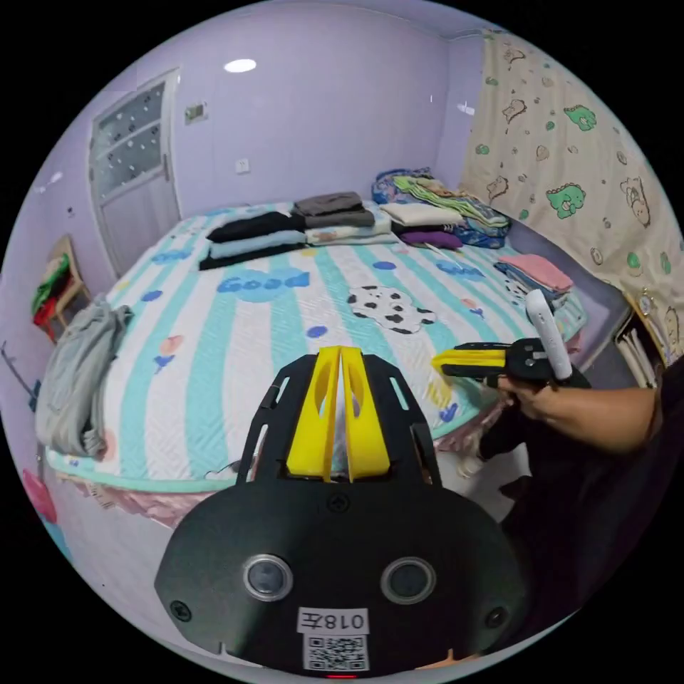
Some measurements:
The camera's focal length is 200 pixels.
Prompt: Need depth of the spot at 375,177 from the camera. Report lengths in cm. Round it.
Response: 156 centimetres.

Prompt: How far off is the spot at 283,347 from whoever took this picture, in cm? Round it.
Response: 40 centimetres.

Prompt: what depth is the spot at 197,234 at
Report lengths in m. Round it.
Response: 0.92 metres.

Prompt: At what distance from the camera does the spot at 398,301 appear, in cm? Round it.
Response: 55 centimetres.

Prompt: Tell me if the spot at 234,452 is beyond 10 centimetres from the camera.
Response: Yes.

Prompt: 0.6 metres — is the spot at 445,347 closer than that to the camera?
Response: Yes.

